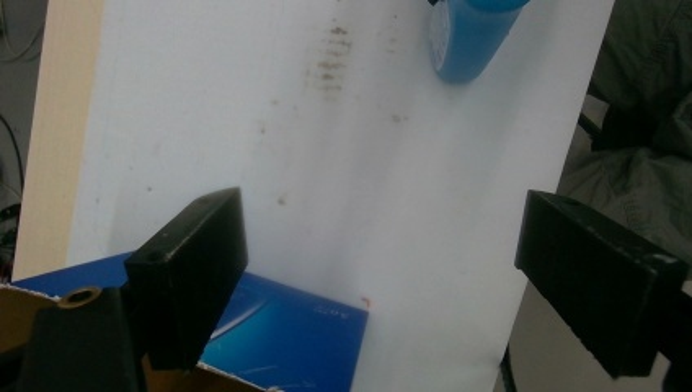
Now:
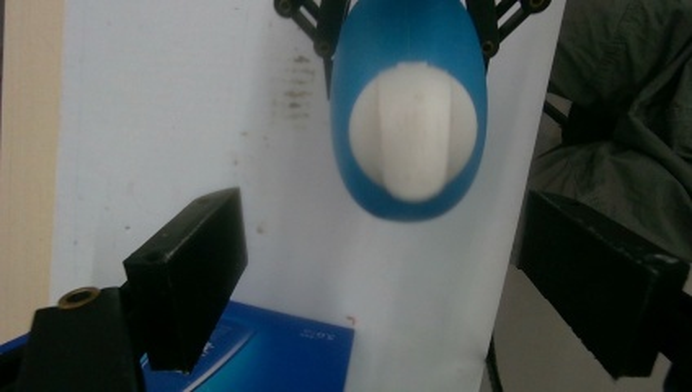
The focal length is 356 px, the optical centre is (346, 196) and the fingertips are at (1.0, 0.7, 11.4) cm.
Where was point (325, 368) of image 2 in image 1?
[337, 343]
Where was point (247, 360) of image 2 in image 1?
[257, 327]
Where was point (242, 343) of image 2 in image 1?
[253, 311]
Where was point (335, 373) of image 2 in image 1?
[347, 349]
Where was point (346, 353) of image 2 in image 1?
[359, 335]
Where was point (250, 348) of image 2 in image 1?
[261, 317]
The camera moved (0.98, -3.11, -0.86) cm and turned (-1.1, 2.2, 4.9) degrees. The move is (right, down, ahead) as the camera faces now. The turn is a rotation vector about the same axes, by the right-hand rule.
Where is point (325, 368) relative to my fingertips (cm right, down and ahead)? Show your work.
In image 1: (337, 343)
Lens distortion: small
Corrected for the turn = (337, 343) rotated by (1.1, -2.2, -4.9) degrees = (336, 336)
Disparity in y = 336 − 368 = -32 px
Pixels from centre = 336 − 196 = 140 px
Depth = (focal length × move down − pixels from centre × move ahead) ÷ disparity = (356 × (-3.11) − 140 × (-0.86)) ÷ (-32) = (-1107.16 − (-120.4)) ÷ (-32) = -986.76 ÷ (-32) = 30.8 cm
Right of the camera = (x − centre x) × depth ÷ focal length = (325 − 346) × 30.8 ÷ 356 = -1.8 cm
Down from the camera = (y − centre y) × depth ÷ focal length = (368 − 196) × 30.8 ÷ 356 = 14.9 cm
Offset = (right, down, depth) − fingertips = (-1.8, 14.9, 30.8) − (1.0, 0.7, 11.4) = (-2.8, 14.2, 19.4) cm
Between the fingers? no
